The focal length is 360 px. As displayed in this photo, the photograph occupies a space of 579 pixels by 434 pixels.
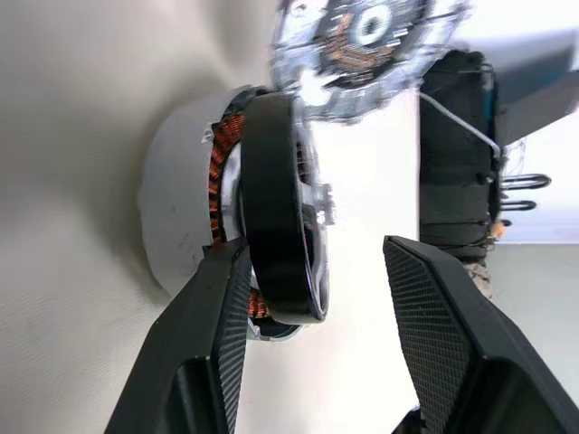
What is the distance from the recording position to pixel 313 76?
0.145m

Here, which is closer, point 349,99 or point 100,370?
point 100,370

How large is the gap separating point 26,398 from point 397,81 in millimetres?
181

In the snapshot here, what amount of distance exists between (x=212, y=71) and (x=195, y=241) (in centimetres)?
9.5

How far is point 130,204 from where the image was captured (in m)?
0.118

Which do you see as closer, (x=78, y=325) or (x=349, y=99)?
(x=78, y=325)

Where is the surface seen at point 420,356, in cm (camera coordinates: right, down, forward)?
(2.9, 3.0, 7.9)

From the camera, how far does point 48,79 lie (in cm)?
9.7

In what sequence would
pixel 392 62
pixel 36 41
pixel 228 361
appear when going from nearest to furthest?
1. pixel 228 361
2. pixel 36 41
3. pixel 392 62

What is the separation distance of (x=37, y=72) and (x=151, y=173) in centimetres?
4.0

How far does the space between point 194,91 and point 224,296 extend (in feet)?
0.359

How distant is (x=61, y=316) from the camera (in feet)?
0.333

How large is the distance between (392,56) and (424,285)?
119 mm

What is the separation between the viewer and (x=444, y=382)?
67mm

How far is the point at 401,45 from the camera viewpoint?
0.501ft

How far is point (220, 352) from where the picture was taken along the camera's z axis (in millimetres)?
62

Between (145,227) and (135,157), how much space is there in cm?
2.4

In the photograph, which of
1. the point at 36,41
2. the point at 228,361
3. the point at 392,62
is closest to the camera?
the point at 228,361

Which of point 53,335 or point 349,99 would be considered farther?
point 349,99

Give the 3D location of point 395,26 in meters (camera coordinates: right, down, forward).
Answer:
(0.044, -0.081, 0.145)

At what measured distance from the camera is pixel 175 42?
0.144 meters

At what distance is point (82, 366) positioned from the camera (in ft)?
0.352

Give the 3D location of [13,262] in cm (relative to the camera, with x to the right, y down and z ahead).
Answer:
(-7.1, 1.0, 9.0)
